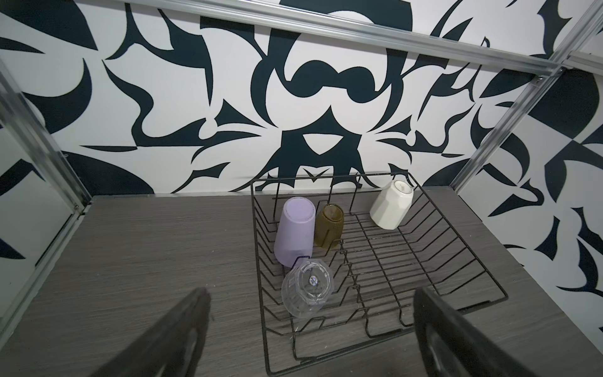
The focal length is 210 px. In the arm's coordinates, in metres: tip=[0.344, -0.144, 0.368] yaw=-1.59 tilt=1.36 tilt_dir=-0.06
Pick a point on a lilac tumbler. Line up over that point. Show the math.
Lilac tumbler: at (294, 242)
Spot straight below the gripper: below the image
Error right in the image ≈ 0.019 m
Error up in the image ≈ 0.203 m
Image right, in the arm's axes = (cos(yaw), sin(yaw)) = (cos(-1.59), sin(-1.59)) = (-0.019, -1.000)
Image up, in the arm's axes = (-sin(yaw), cos(yaw)) = (1.000, -0.019)
Move = error right × image right + error up × image up = 0.019 × (-0.019, -1.000) + 0.203 × (1.000, -0.019) = (0.203, -0.023) m
Goal = tip + move = (0.344, -0.144) + (0.203, -0.023) = (0.547, -0.167) m
Length of the move = √(0.203² + (-0.023)²) = 0.204 m
Lined up before moving (within 0.02 m)? 0.204 ≥ 0.02, so no
